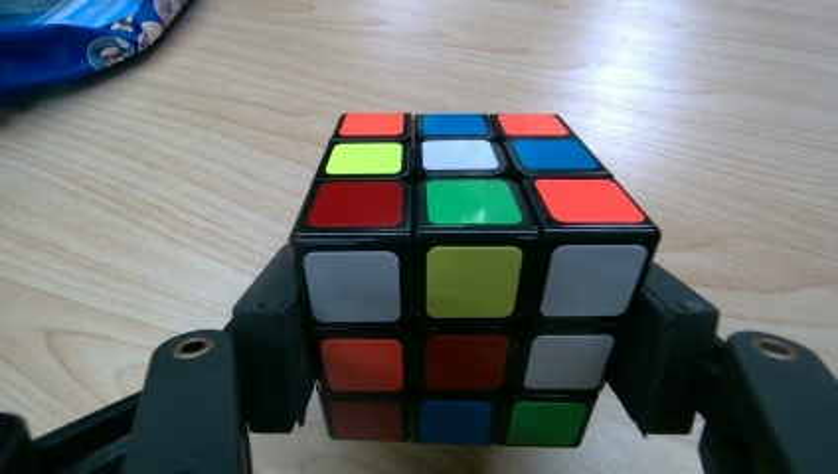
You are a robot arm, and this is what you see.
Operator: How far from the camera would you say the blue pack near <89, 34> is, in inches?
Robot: 8.3 in
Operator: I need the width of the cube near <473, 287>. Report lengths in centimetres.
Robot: 5.4 cm
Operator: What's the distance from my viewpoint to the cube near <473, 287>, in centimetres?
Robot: 6.8 cm
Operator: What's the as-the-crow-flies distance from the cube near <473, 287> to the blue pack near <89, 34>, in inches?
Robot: 9.8 in
